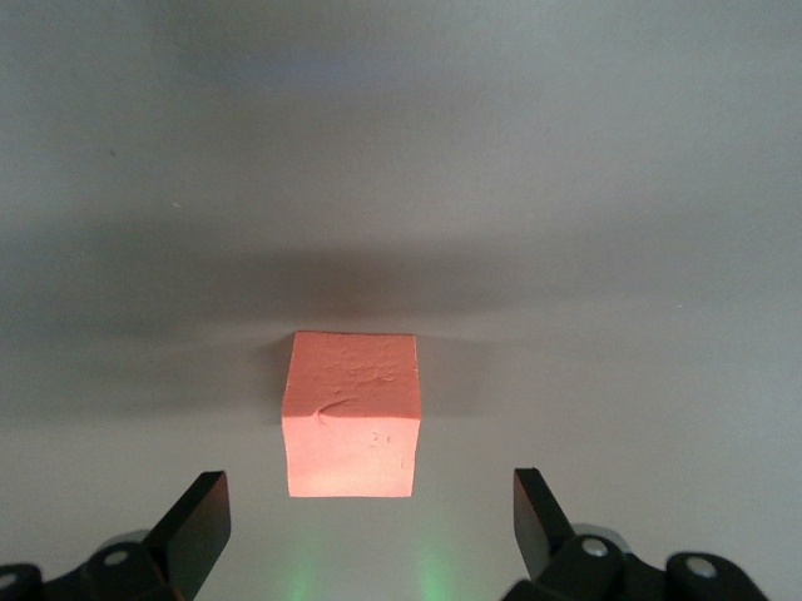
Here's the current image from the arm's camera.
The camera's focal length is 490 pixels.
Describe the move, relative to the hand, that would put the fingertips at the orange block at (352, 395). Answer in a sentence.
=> Shift 12 millimetres left, 9 millimetres up and 64 millimetres forward.
